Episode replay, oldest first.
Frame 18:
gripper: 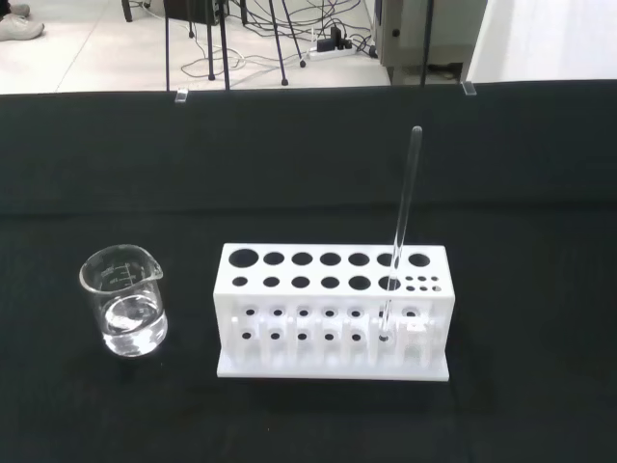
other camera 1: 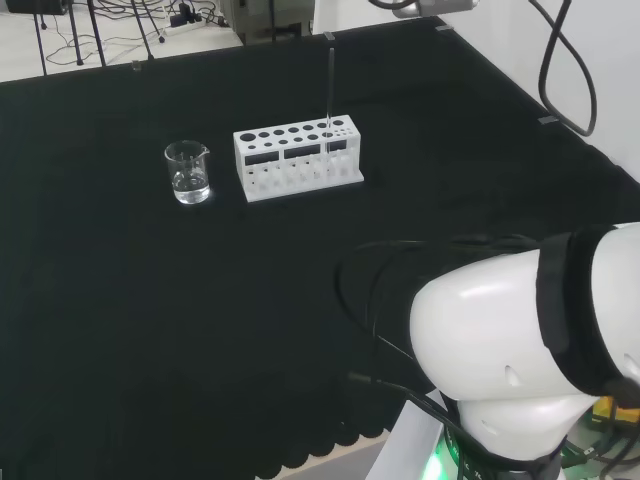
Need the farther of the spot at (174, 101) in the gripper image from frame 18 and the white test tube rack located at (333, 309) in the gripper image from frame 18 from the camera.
The spot at (174, 101) in the gripper image from frame 18
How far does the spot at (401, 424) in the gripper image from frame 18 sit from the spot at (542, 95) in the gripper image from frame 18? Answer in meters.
Roughly 0.689 m
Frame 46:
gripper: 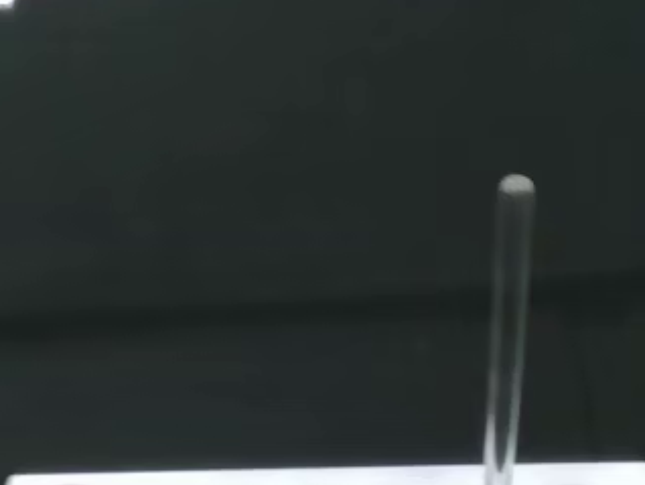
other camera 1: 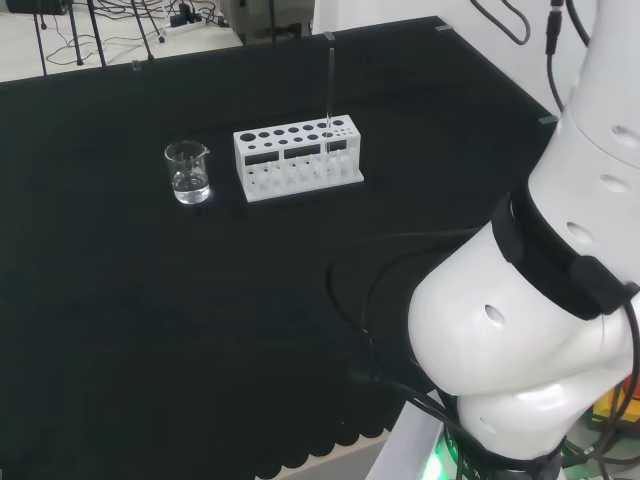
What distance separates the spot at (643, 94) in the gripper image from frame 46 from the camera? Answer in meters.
Roughly 0.710 m
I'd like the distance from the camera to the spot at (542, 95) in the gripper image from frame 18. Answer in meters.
Roughly 1.009 m
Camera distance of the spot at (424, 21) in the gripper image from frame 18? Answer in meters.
Roughly 2.280 m
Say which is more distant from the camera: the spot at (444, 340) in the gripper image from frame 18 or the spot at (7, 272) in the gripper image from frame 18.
The spot at (7, 272) in the gripper image from frame 18
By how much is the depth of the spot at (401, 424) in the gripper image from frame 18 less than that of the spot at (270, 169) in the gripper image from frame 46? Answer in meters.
0.149 m
